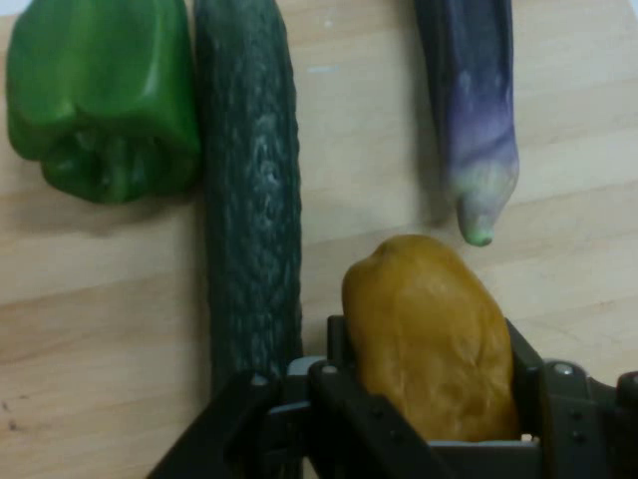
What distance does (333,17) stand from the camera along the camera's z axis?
284 mm

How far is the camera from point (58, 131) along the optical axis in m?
0.210

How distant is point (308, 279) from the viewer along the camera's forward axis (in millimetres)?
248

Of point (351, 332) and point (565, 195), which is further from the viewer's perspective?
point (565, 195)

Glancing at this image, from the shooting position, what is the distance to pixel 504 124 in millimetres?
239

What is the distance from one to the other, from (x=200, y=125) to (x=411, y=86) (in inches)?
3.88

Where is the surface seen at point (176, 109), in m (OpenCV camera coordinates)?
(-0.052, -0.047, 0.219)

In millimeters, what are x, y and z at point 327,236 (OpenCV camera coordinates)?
(3, -1, 253)

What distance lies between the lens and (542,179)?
0.861 ft

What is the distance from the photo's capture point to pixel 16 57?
0.710 ft

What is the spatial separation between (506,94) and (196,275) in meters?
0.146

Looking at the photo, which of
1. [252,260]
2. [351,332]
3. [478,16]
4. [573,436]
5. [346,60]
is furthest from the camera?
[346,60]

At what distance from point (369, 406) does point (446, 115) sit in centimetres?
16.0

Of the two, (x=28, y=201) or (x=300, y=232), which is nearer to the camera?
(x=300, y=232)

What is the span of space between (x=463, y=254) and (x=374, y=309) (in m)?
0.106

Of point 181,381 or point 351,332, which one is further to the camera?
point 181,381

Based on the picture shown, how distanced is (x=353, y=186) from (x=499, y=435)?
0.141 meters

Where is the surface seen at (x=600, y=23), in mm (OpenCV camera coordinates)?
(131, -101, 285)

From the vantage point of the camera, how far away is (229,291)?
214 mm

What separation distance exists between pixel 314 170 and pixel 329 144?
14mm

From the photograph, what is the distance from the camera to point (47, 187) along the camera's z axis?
0.257 metres

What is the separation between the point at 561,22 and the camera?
0.284m

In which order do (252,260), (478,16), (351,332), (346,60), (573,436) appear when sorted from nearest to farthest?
(573,436), (351,332), (252,260), (478,16), (346,60)
